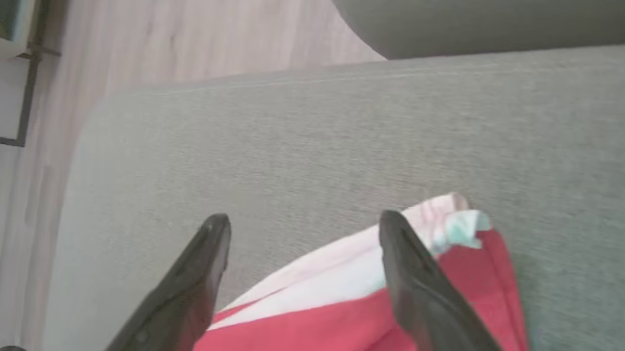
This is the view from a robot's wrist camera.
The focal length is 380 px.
Is the wide grey woven-fabric sofa cushion seen at (421, 134) located more distant from the camera compared to pixel (152, 157)? -> nope
Farther one, pixel (102, 145) or pixel (302, 288)? Tell me briefly. -> Pixel (102, 145) sits farther back.
Check whether pixel (610, 162) lies at a greater depth than pixel (411, 12). -> nope
Guess how far pixel (1, 81) is from the lens. Roughly is fine. Tell me briefly. -> It's about 177 centimetres away.
